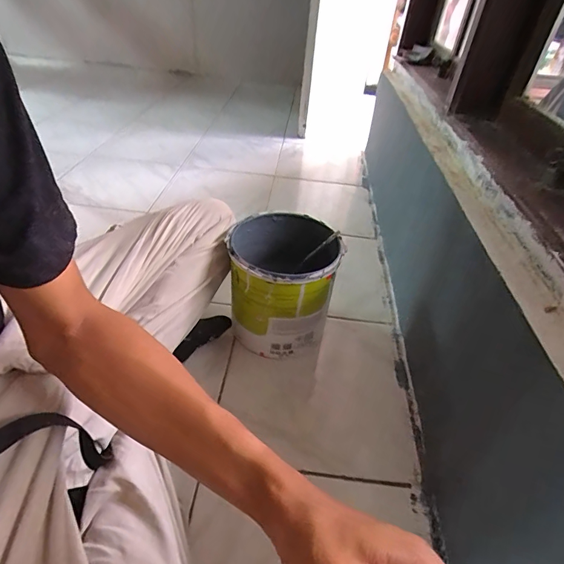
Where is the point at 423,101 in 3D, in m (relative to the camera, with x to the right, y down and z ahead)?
(0.341, -0.433, 0.906)

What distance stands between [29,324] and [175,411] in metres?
0.168

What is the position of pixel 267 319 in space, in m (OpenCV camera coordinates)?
(-0.023, 0.060, 0.597)

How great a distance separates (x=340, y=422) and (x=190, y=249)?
1.188 feet

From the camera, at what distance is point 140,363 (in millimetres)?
309

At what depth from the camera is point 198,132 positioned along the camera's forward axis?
1.477 meters

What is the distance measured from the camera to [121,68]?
5.520 ft

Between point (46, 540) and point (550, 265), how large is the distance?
53.2cm

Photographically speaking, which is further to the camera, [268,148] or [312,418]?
[268,148]

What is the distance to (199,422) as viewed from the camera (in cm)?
27.6

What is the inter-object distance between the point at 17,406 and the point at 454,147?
742 millimetres

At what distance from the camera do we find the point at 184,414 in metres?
0.280

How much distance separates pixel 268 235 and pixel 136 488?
0.455m

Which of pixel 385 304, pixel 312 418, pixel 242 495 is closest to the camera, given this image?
pixel 242 495

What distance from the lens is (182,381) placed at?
30.8 cm

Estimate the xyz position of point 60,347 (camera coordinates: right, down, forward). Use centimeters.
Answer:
(-19.5, 5.7, 33.1)

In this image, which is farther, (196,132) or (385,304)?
(196,132)

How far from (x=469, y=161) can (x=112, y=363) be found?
58.7 centimetres

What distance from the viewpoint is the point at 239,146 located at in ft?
4.661

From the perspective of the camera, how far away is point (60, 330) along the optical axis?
0.326 meters

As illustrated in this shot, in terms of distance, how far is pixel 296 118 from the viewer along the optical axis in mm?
1535

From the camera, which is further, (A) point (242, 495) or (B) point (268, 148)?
(B) point (268, 148)

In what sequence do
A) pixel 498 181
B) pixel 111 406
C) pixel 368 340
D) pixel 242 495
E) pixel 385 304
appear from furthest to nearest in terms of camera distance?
pixel 385 304
pixel 368 340
pixel 498 181
pixel 111 406
pixel 242 495
